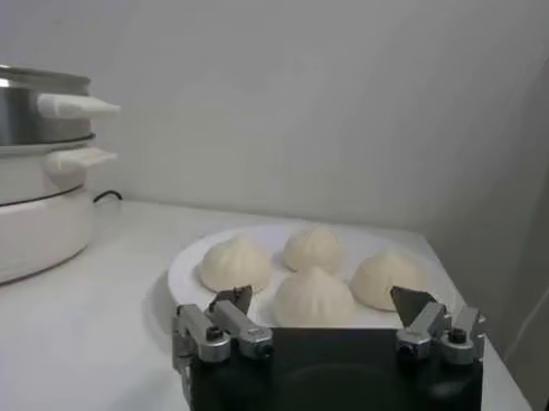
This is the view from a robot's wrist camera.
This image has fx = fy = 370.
(1) Estimate the distance that separates the surface at column 20, row 91 and the surface at column 116, row 179. [centimeters] Answer in a sentence.
Solution: The Euclidean distance from the surface at column 20, row 91 to the surface at column 116, row 179 measures 40.5 centimetres.
(2) What's the spatial distance between the surface at column 448, row 149 and the surface at column 399, row 235, in centimeters? Answer in a sentence.
Solution: As the crow flies, the surface at column 448, row 149 to the surface at column 399, row 235 is 17.5 centimetres.
(3) Quick one: how much further out is the surface at column 158, row 166 than the surface at column 18, row 239, in centimeters? Answer in a sentence.
Solution: The camera's distance to the surface at column 158, row 166 is greater than its distance to the surface at column 18, row 239 by 33.0 centimetres.
(4) Less than 100 centimetres from the camera: is that where the surface at column 448, row 149 is? Yes or no?
Solution: Yes.
(5) Am I right that the surface at column 517, row 132 is closer to the camera than the surface at column 116, row 179, or not? Yes or no?
Solution: Yes.
